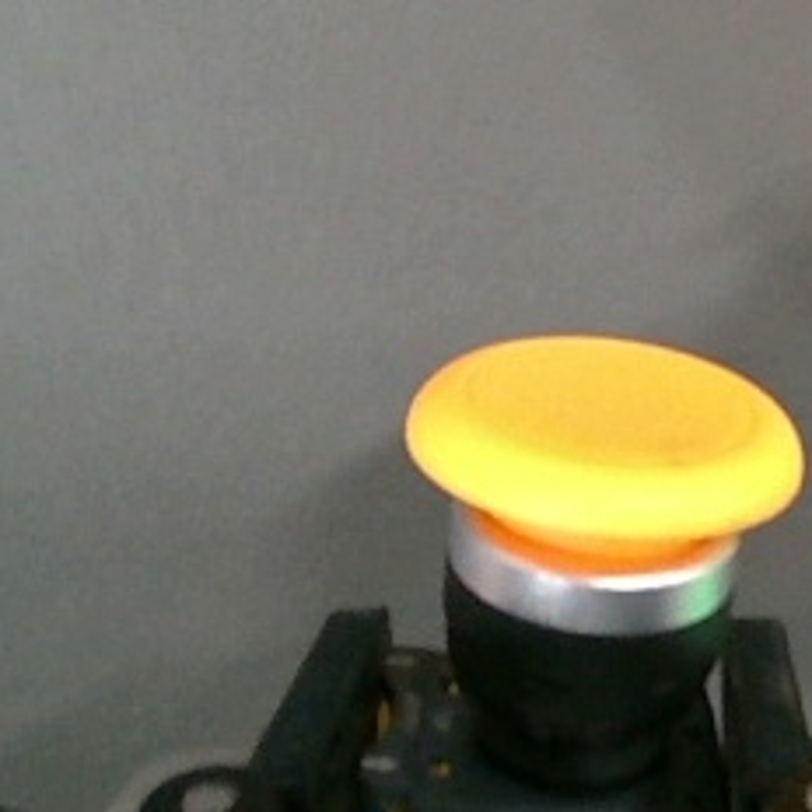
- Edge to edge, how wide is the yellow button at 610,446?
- 3.9 cm
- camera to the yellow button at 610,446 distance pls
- 13.2 cm
